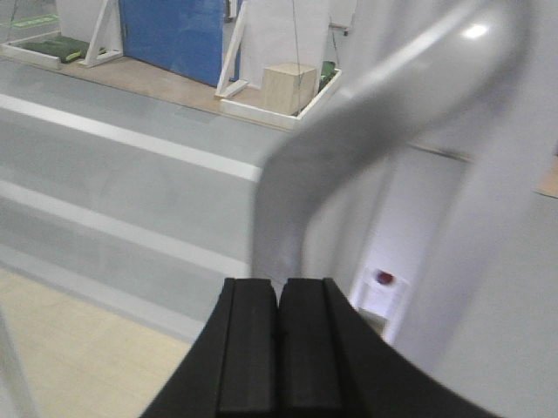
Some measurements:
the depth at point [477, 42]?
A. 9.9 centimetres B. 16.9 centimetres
B
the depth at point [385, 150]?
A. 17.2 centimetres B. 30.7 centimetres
A
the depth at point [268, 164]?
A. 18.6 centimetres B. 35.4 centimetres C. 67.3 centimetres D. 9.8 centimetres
A
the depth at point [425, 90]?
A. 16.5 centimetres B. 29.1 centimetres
A
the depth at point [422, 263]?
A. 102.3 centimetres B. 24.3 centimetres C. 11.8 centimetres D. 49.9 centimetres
B
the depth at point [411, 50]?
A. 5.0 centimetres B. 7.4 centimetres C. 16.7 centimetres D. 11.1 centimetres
C
